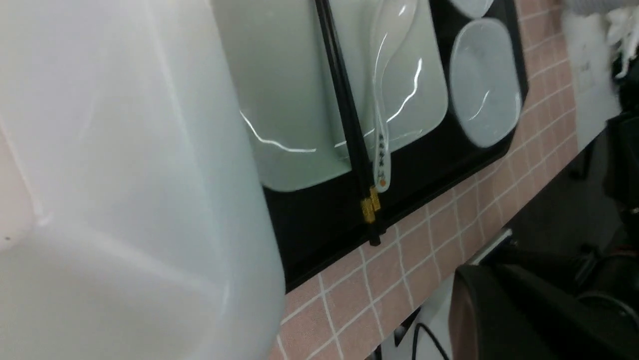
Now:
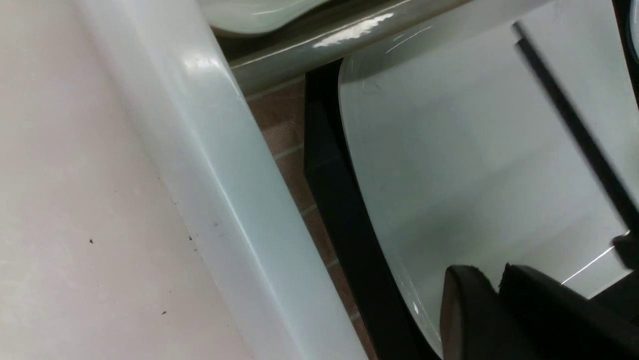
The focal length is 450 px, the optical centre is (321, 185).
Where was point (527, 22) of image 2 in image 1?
out of view
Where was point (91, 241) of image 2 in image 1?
out of view
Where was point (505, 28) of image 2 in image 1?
out of view
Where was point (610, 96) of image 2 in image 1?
out of view
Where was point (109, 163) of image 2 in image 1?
out of view
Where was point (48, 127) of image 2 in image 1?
out of view
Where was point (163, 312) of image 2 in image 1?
out of view
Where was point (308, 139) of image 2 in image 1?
out of view
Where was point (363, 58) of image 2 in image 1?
out of view
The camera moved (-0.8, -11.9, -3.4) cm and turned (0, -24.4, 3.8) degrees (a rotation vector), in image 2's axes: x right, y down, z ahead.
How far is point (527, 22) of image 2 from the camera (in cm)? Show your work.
Match in image 1: out of view, so can't triangulate
Depth ≈ 32.9 cm
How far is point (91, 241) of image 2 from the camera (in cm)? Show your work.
Match in image 1: out of view, so can't triangulate
Depth ≈ 24.4 cm
